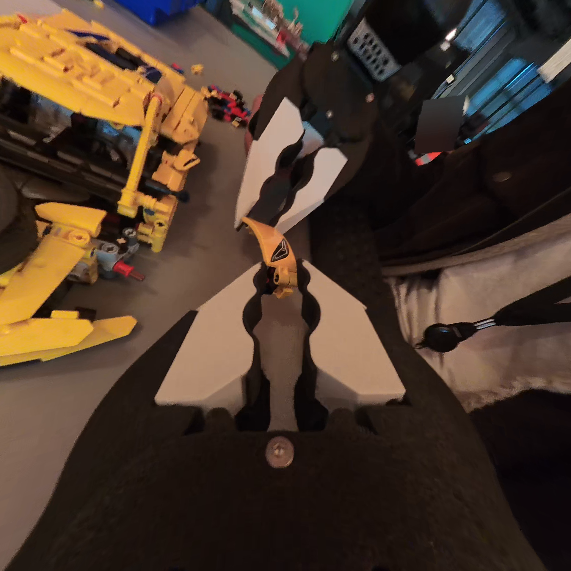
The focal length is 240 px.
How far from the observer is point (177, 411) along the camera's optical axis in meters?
0.061

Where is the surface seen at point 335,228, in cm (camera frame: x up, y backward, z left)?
(6.8, -28.7, -6.0)

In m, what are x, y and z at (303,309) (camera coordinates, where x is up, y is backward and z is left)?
(-0.012, -0.116, -0.009)

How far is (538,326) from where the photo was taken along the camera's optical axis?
0.227m

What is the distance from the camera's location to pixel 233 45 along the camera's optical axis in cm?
50.0

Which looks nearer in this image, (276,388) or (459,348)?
(276,388)

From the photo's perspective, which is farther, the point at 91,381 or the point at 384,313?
the point at 384,313

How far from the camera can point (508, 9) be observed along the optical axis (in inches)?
173.37

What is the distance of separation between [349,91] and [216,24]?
551 millimetres

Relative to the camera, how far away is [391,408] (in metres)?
0.062

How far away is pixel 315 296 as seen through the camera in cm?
10.2

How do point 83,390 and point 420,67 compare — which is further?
point 420,67

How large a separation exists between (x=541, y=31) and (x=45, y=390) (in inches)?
292.07

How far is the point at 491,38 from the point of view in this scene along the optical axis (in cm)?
471.2

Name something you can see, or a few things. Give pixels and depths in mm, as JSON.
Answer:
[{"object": "grey table", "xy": [200, 278], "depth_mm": 180}]

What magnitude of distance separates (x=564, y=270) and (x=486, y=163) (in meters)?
0.147

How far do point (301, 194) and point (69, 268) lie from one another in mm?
152

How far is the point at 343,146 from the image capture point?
0.198 m
